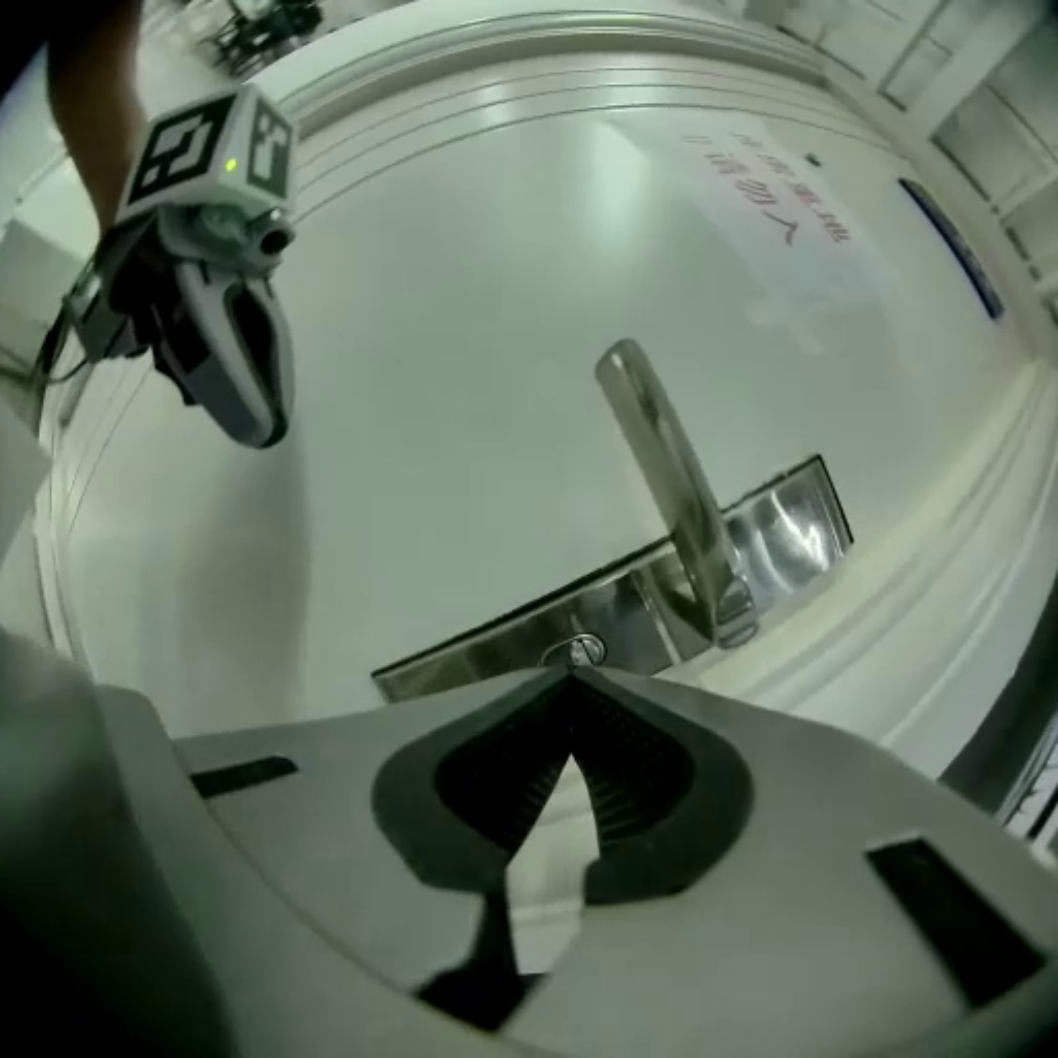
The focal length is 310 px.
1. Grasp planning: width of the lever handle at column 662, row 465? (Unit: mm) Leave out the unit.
22
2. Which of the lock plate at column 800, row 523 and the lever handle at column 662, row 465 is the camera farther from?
lock plate
